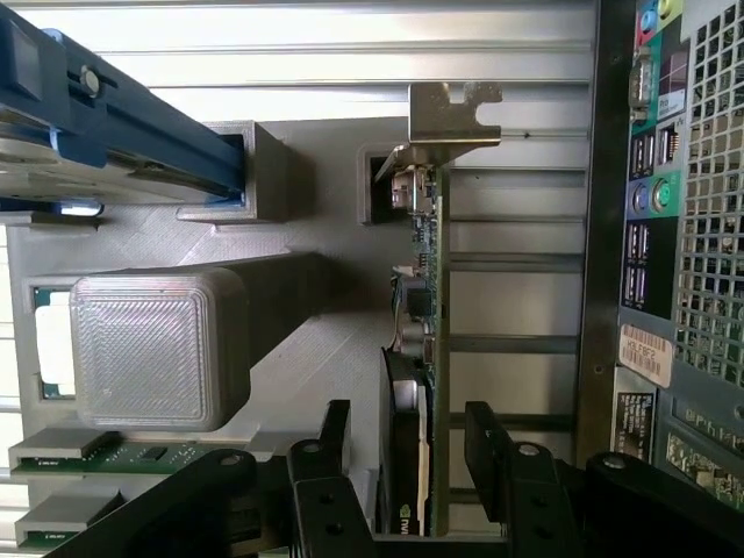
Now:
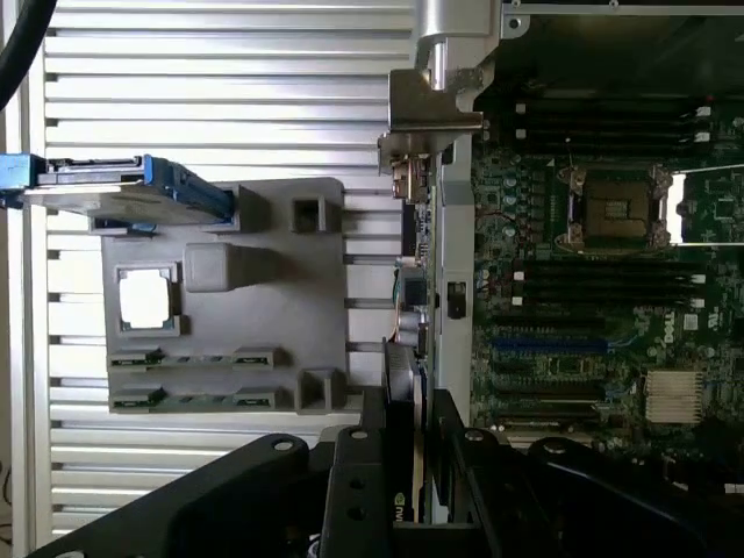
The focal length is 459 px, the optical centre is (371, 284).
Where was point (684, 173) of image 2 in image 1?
out of view
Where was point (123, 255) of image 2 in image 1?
[46, 259]
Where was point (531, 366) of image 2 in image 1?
out of view
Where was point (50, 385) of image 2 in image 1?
out of view
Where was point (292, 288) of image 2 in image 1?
[354, 326]
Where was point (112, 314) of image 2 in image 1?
[25, 369]
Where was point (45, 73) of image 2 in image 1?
out of view
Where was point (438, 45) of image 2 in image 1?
out of view
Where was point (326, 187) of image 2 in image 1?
hidden
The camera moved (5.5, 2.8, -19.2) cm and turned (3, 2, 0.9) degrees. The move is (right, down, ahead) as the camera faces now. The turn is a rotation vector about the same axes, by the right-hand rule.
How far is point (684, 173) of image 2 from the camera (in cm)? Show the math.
Same point in image 1: out of view, so can't triangulate
Estimated depth ≈ 36.8 cm
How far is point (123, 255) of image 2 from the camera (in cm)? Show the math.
Same point in image 1: (46, 259)
Lens distortion: small
Without the rotation = (46, 259) rotated by (-3, -2, -0.9) degrees = (22, 288)
Shift in x = 22 − 123 = -101 px
Pixels from centre = 22 − 371 = -349 px
Depth = (focal length × move right − pixels from centre × move ahead) ÷ shift = (459 × 5.5 − (-349) × (-19.2)) ÷ (-101) = (2524.5 − 6700.8) ÷ (-101) = -4176.3 ÷ (-101) = 41.3 cm
